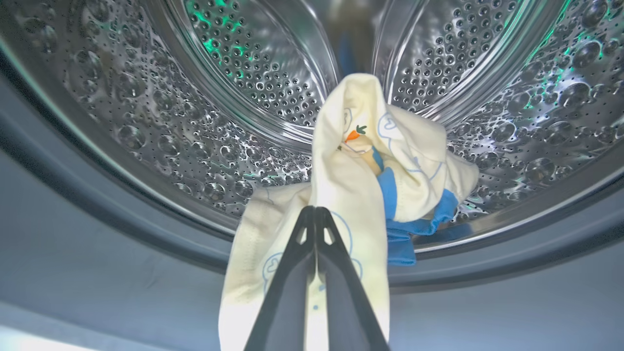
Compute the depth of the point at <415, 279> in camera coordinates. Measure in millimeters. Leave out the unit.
175
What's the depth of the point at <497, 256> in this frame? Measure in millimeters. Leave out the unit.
144
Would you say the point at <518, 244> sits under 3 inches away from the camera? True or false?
false
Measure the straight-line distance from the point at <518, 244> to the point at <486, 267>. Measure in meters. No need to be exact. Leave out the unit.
0.02
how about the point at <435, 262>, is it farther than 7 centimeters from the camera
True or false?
true
